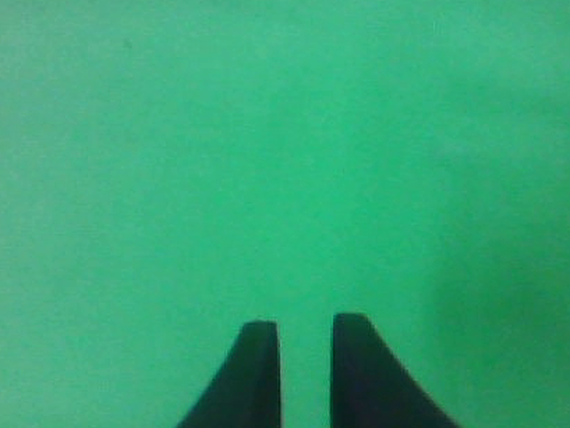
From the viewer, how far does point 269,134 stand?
23.0 centimetres

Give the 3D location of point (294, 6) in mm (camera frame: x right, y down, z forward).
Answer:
(3, -70, 231)

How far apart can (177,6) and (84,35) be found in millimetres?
37

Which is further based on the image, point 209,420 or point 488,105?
point 488,105

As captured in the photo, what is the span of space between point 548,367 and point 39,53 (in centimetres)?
20.1

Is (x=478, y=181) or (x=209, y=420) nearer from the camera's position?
(x=209, y=420)

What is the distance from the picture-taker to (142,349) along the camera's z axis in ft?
0.77

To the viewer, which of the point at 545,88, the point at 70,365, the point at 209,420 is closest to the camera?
the point at 209,420

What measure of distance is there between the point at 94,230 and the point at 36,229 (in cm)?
2.2

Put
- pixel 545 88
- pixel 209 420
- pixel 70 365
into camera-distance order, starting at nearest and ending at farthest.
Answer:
pixel 209 420
pixel 545 88
pixel 70 365

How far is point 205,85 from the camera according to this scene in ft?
0.78

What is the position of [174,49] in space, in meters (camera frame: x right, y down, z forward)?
(-0.038, -0.057, 0.241)

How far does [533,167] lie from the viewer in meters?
0.21

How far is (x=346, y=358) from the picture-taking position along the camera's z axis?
10.1 centimetres

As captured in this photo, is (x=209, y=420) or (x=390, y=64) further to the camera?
(x=390, y=64)

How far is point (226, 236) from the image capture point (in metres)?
0.23

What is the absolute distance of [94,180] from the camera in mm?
245

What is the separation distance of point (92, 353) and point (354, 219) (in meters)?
0.10

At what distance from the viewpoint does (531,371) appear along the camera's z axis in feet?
0.67

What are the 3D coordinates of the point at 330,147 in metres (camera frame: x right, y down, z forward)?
(0.015, -0.022, 0.224)

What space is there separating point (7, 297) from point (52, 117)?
0.07 metres

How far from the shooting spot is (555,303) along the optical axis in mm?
204

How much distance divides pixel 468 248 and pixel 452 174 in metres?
0.02
